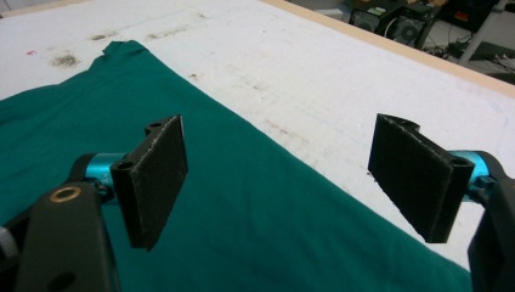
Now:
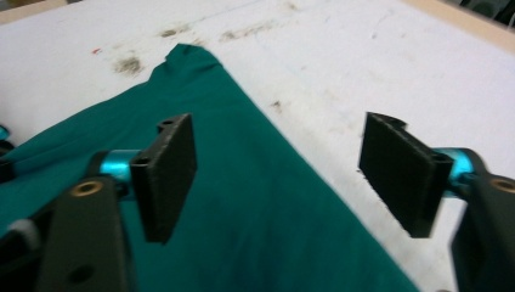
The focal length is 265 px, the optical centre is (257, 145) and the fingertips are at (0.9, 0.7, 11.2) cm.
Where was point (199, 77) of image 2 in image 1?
[135, 62]
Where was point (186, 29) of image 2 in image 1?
[114, 34]
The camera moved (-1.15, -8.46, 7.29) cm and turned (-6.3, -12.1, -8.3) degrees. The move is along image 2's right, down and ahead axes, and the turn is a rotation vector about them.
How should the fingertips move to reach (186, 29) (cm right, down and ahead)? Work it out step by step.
Match in image 1: (114, 34)
Lens distortion: small
Corrected for the turn = (114, 34) rotated by (6.3, 12.1, 8.3) degrees = (192, -7)
Parallax in y = -7 − 29 = -36 px
Pixels from centre = -7 − 145 = -152 px
Depth = (focal length × move down − pixels from centre × move ahead) ÷ parallax = (265 × (-8.46) − (-152) × 7.29) ÷ (-36) = (-2241.9 − (-1108.08)) ÷ (-36) = -1133.82 ÷ (-36) = 31.5 cm
Right of the camera = (x − centre x) × depth ÷ focal length = (186 − 257) × 31.5 ÷ 265 = -8.4 cm
Down from the camera = (y − centre y) × depth ÷ focal length = (29 − 145) × 31.5 ÷ 265 = -13.8 cm
From the fingertips = (right, down, depth) − fingertips = (-8.4, -13.8, 31.5) − (0.9, 0.7, 11.2) = (-9.3, -14.5, 20.3) cm
Between the fingers? no
